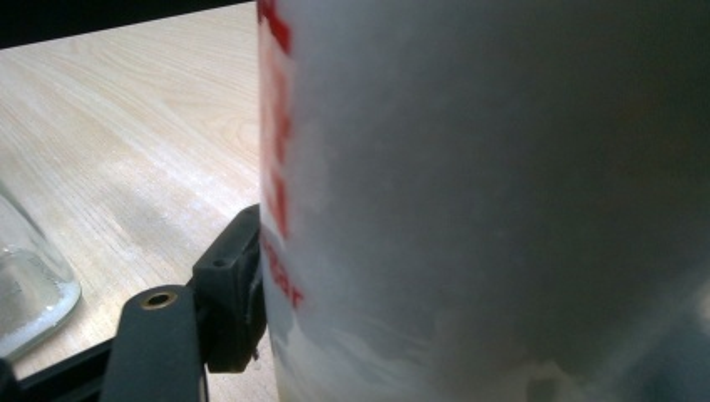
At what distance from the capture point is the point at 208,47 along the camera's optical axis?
1.348 ft

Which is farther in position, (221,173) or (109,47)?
(109,47)

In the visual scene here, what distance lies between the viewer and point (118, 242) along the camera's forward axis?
0.591 feet

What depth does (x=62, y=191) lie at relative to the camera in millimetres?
214

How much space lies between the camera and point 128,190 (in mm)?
213

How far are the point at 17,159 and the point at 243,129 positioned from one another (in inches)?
5.87

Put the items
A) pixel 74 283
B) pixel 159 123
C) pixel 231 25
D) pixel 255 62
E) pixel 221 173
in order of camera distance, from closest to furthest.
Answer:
pixel 74 283
pixel 221 173
pixel 159 123
pixel 255 62
pixel 231 25

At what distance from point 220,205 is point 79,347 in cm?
8.8

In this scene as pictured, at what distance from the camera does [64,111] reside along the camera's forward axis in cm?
29.6

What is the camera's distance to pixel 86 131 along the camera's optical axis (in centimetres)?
26.9

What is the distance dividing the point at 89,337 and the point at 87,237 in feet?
0.21

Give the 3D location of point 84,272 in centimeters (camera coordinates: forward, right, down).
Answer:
(16.6, -12.4, 3.3)

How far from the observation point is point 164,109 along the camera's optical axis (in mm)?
292

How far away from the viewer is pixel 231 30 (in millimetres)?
463

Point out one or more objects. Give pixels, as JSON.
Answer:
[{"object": "pouch", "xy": [503, 208]}]

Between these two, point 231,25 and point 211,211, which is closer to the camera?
point 211,211

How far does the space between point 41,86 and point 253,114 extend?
22.7 cm

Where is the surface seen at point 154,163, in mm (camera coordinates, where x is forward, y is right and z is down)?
(233, -128, -24)
